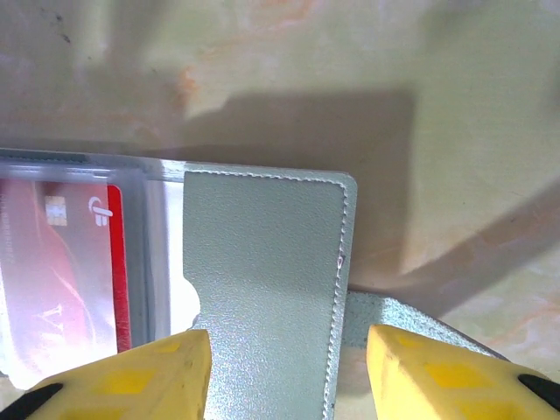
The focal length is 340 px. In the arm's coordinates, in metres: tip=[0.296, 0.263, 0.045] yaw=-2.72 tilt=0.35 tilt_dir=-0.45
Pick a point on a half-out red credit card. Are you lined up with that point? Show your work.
Half-out red credit card: at (65, 318)
Where the gripper would land: (304, 305)
Gap right in the picture ≈ -0.094 m
Gap up in the picture ≈ -0.011 m
Picture right, in the arm's axes = (cos(yaw), sin(yaw)) = (cos(-2.72), sin(-2.72)) = (-0.912, -0.409)
Picture up, in the arm's axes = (-sin(yaw), cos(yaw)) = (0.409, -0.912)
Move = gap right × picture right + gap up × picture up = -0.094 × (-0.912, -0.409) + (-0.011) × (0.409, -0.912) = (0.081, 0.048) m
Target = tip + move = (0.296, 0.263) + (0.081, 0.048) = (0.377, 0.311) m
Length of the move = √(0.081² + 0.048²) = 0.094 m
Lined up (within 0.02 m)? 0.094 ≥ 0.02, so no
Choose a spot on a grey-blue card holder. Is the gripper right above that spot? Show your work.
Grey-blue card holder: at (267, 232)
Where the gripper would land: (304, 305)
Gap right in the picture ≈ -0.011 m
Gap up in the picture ≈ 0.026 m
Picture right, in the arm's axes = (cos(yaw), sin(yaw)) = (cos(-2.72), sin(-2.72)) = (-0.912, -0.409)
Picture up, in the arm's axes = (-sin(yaw), cos(yaw)) = (0.409, -0.912)
Move = gap right × picture right + gap up × picture up = -0.011 × (-0.912, -0.409) + 0.026 × (0.409, -0.912) = (0.021, -0.019) m
Target = tip + move = (0.296, 0.263) + (0.021, -0.019) = (0.317, 0.244) m
Length of the move = √(0.021² + (-0.019)²) = 0.028 m
Lined up (within 0.02 m)? 0.028 ≥ 0.02, so no
